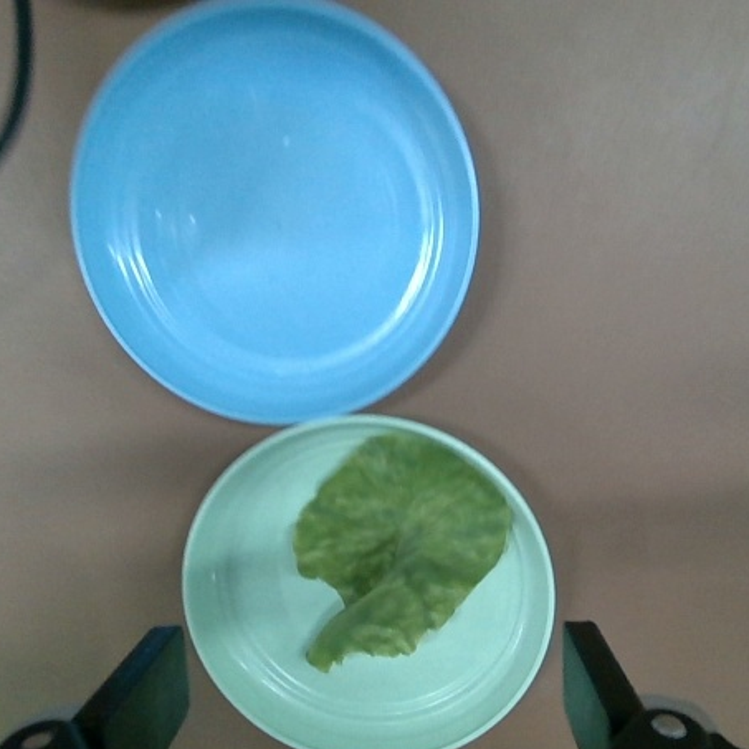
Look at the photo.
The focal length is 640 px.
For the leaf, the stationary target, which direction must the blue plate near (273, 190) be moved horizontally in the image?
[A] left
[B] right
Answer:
B
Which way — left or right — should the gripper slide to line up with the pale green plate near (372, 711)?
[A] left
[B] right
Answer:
A
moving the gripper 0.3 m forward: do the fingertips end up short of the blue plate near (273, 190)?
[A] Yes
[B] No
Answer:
B
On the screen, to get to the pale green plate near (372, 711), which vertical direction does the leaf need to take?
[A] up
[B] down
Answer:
B
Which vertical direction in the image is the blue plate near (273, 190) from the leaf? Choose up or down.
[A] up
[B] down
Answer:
A
